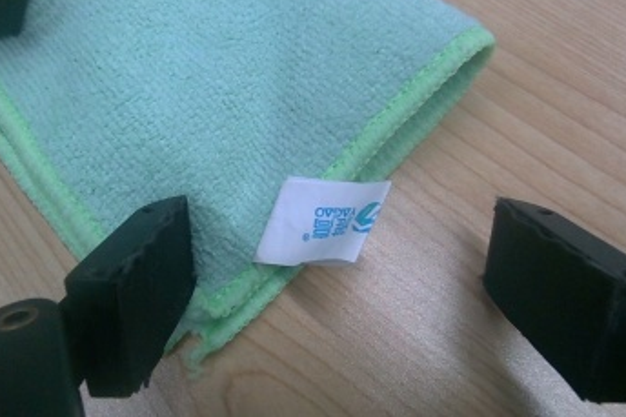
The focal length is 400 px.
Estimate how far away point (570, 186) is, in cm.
11.2
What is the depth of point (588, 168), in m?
0.11
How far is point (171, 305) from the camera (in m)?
0.08
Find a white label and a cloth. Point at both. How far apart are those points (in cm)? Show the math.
White label: pixel (326, 212), depth ≈ 9.5 cm
Cloth: pixel (197, 88), depth ≈ 10.2 cm
Difference across the image ≈ 4.6 cm
Depth difference = 10.2 − 9.5 = 0.7 cm
Total distance = √(difference across the image² + depth difference²) = √(4.6² + 0.7²) = 4.7 cm
